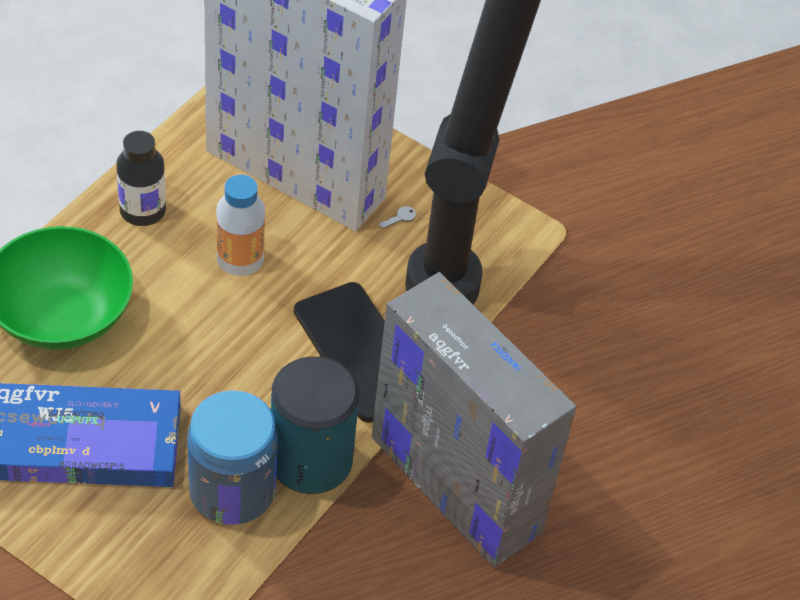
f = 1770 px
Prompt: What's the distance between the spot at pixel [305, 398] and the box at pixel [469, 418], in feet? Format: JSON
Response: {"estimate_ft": 0.5}

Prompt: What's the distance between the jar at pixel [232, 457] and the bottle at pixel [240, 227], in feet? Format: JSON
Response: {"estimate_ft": 0.9}

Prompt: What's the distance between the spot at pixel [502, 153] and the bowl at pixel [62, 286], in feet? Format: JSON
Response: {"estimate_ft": 1.5}

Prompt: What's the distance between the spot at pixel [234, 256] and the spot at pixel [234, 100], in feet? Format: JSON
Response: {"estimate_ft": 0.5}

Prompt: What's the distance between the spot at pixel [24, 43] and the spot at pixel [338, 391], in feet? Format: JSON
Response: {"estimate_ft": 5.4}

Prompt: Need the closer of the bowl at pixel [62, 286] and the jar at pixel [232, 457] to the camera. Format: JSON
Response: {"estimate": "jar"}

